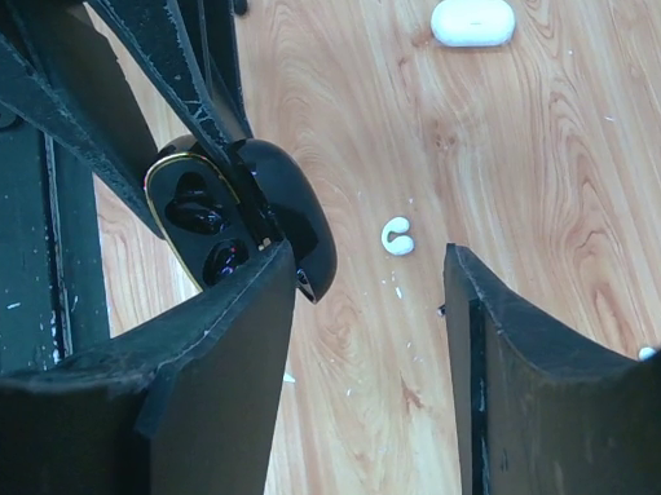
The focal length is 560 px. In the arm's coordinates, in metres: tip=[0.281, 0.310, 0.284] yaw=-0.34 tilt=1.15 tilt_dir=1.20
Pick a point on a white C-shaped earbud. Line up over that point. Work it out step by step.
White C-shaped earbud: at (400, 246)
Spot straight below the gripper: (362, 312)
Error right in the image ≈ 0.028 m
Error up in the image ≈ 0.047 m
Image right, in the arm's axes = (cos(yaw), sin(yaw)) = (cos(-0.34), sin(-0.34)) = (0.943, -0.333)
Image up, in the arm's axes = (-sin(yaw), cos(yaw)) = (0.333, 0.943)
Move = error right × image right + error up × image up = 0.028 × (0.943, -0.333) + 0.047 × (0.333, 0.943) = (0.042, 0.035) m
Goal = tip + move = (0.281, 0.310) + (0.042, 0.035) = (0.323, 0.345) m
Length of the move = √(0.042² + 0.035²) = 0.055 m
Lined up to begin with (within 0.02 m)? 0.055 ≥ 0.02, so no
